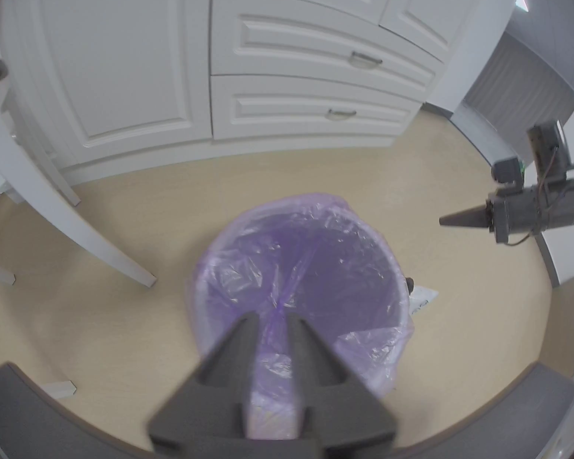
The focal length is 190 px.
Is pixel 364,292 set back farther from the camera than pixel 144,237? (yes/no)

No.

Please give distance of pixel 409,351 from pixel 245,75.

778 millimetres.

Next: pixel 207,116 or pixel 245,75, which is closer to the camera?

Pixel 245,75.

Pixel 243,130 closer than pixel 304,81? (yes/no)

No.

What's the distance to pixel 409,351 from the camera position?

401 millimetres.

